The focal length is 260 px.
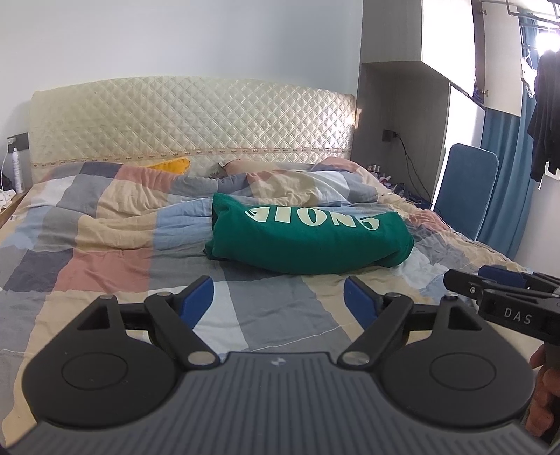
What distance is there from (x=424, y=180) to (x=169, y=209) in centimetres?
157.1

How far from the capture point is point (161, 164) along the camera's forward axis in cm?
107.0

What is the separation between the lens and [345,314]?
1.792ft

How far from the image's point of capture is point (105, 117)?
960mm

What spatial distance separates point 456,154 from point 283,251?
142.6cm

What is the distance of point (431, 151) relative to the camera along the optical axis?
1.514 meters

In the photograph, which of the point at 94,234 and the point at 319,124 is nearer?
the point at 94,234

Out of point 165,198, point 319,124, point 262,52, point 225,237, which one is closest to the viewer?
point 225,237

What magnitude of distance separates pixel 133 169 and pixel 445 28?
1.980 m

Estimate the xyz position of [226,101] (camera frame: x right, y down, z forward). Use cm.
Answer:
(-26.1, -59.6, 119.2)

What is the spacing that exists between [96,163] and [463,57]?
91.86 inches

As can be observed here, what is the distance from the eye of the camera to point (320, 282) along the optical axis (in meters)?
0.627

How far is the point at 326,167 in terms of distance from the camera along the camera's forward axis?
1241 mm

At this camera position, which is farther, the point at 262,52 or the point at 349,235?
the point at 262,52

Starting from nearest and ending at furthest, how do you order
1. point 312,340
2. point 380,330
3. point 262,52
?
point 380,330
point 312,340
point 262,52

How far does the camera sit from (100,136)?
98.0 centimetres

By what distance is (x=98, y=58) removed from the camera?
0.874 metres

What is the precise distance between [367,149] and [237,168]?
40.40 inches

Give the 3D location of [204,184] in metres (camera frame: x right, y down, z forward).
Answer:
(-0.270, -0.136, 0.914)

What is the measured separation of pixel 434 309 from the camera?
0.283 feet

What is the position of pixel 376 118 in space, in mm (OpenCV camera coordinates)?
(684, -740, 1686)

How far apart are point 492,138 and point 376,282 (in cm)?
215.7

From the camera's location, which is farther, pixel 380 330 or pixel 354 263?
pixel 354 263
